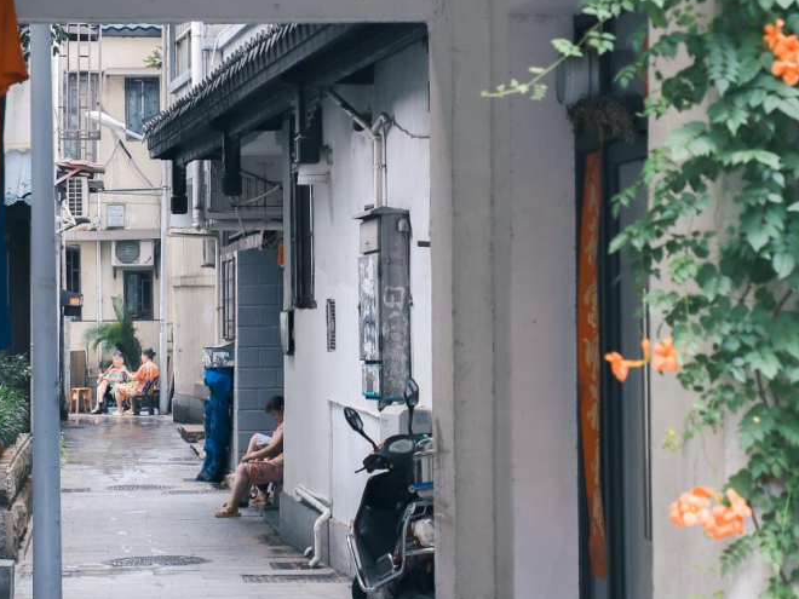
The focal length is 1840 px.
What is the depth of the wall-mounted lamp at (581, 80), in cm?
803.9
